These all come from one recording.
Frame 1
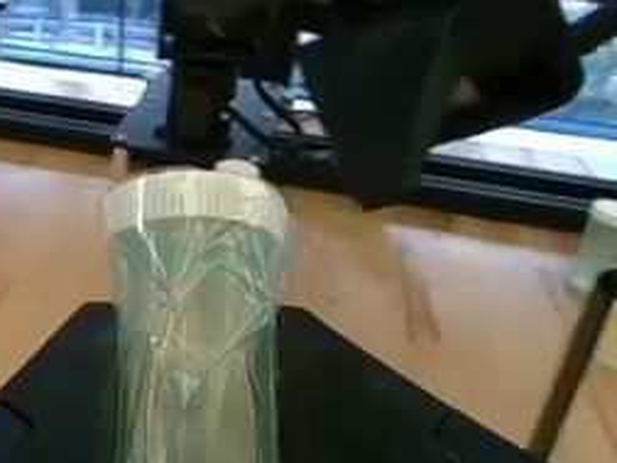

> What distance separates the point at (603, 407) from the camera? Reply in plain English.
About 471 mm.
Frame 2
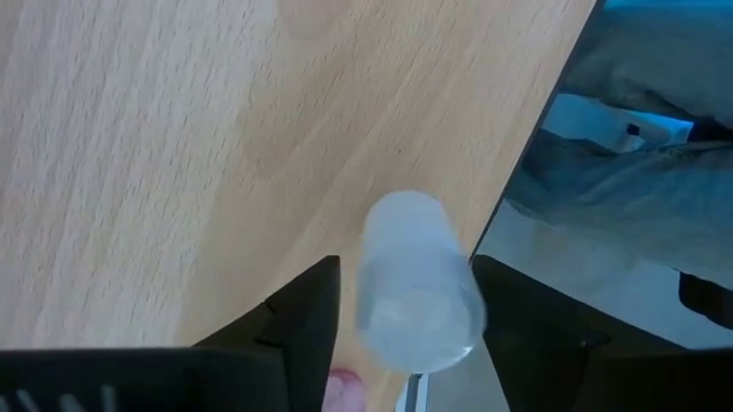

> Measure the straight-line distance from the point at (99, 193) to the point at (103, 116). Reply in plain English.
roughly 28 mm
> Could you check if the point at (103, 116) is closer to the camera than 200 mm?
Yes
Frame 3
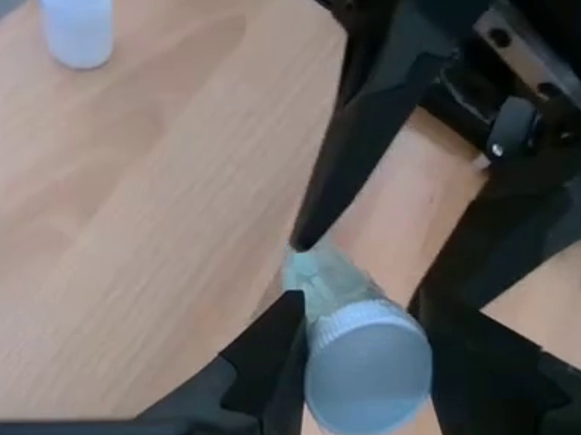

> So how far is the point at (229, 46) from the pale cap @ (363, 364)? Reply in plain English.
About 268 mm, straight-line.
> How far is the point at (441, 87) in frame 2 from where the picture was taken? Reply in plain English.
I'd say 134 mm.
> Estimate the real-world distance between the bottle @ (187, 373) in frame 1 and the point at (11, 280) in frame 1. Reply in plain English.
That's roughly 403 mm.
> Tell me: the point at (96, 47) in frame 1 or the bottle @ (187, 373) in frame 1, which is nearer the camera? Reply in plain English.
The bottle @ (187, 373) in frame 1 is in front.
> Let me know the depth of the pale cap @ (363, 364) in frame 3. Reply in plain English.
Looks like 91 mm.
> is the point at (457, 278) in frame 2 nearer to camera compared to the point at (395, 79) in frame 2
Yes
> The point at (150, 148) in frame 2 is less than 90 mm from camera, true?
No
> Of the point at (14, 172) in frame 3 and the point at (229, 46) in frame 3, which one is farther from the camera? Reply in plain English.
The point at (229, 46) in frame 3 is further.
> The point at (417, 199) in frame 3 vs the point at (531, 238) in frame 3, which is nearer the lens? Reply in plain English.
The point at (531, 238) in frame 3, by the look of it.
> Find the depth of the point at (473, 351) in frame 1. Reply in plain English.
Roughly 494 mm.
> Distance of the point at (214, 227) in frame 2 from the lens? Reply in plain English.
I'd say 140 mm.
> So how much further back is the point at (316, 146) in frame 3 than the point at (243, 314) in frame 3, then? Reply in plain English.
Roughly 53 mm.
